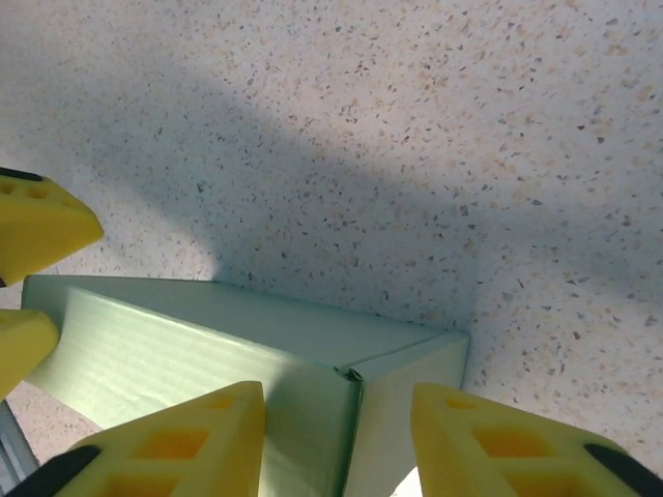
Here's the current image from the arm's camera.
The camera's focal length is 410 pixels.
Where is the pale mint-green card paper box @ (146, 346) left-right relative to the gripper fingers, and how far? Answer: Left: 2.3 inches.
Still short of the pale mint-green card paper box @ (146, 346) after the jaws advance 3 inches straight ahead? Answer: No.
